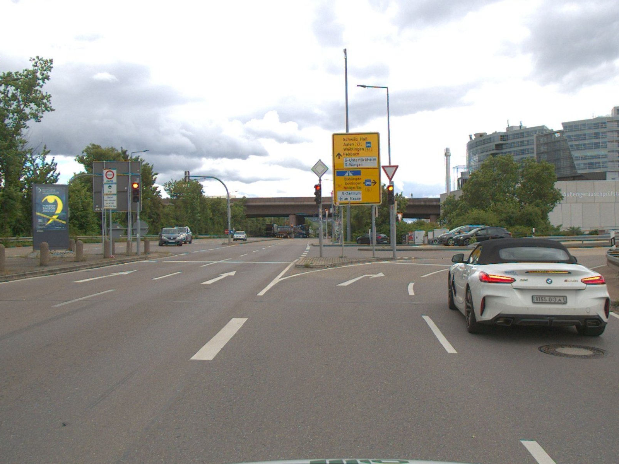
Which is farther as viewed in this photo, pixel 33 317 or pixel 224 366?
pixel 33 317

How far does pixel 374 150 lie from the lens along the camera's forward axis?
29322mm

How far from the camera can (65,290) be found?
14188mm

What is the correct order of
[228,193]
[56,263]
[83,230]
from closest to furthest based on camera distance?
[56,263], [228,193], [83,230]

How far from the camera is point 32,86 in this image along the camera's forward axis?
46.6m

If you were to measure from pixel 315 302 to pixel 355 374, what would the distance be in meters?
5.49

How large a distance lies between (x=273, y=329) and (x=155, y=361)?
95.8 inches

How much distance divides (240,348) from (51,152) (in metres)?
56.8

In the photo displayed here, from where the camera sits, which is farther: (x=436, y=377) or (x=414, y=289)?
(x=414, y=289)

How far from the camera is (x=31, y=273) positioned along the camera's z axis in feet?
57.5

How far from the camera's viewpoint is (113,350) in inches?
294

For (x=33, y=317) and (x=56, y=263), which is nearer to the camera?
(x=33, y=317)

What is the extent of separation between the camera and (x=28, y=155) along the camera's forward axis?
52442 mm

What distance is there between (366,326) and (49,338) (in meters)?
4.38

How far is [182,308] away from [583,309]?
656 cm

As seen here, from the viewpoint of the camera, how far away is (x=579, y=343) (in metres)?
8.16

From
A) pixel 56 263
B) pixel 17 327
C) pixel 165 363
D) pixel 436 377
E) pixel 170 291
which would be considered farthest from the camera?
pixel 56 263

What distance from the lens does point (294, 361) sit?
276 inches

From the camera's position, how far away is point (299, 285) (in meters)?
15.7

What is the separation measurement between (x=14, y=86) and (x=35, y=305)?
139 ft

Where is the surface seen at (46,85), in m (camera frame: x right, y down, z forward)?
(-19.96, -10.63, 47.95)

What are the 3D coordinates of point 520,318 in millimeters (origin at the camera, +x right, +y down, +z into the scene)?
(2693, 1059, 7913)

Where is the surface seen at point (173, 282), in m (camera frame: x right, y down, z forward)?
(-3.51, 1.24, 16.22)
